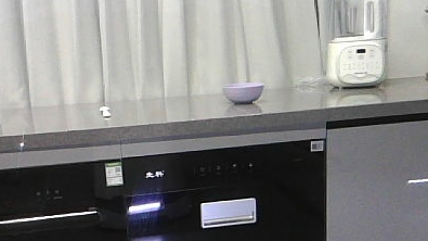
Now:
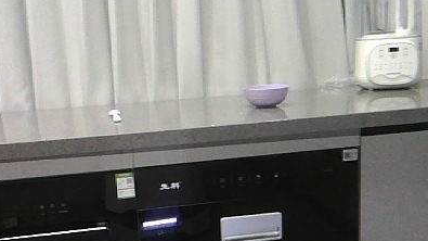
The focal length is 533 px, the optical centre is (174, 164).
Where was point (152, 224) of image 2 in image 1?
[137, 208]
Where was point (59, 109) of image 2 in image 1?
[52, 106]
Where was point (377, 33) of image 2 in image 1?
[347, 36]
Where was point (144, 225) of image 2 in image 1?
[130, 209]
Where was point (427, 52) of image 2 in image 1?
[393, 53]
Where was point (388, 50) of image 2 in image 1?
[356, 51]
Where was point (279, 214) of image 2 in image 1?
[253, 200]
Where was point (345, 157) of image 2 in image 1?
[312, 148]
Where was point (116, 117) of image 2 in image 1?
[106, 113]
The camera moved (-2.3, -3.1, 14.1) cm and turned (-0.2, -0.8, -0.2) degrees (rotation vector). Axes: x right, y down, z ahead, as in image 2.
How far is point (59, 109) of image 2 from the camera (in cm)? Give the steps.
In image 1: (52, 106)
Lens distortion: small
With the camera's turn undone = (52, 106) rotated by (0.2, 0.8, 0.2) degrees = (60, 104)
Disparity in y = 104 - 109 = -5 px, too small to triangulate
Depth by eye ≈ 181.5 cm
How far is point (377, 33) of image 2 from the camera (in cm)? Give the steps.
In image 1: (347, 36)
Lens distortion: small
With the camera's turn undone = (347, 36) rotated by (0.2, 0.8, 0.2) degrees = (356, 34)
Disparity in x = 356 - 377 = -21 px
Pixels from centre = 356 - 174 = 182 px
Depth = (focal length · move right - pixels from centre · move ahead) / disparity = (533 · (-2.3) - 182 · 14.1) / (-21) = (-1225.9 - 2566.2) / (-21) = -3792.1 / (-21) = 180.6 cm
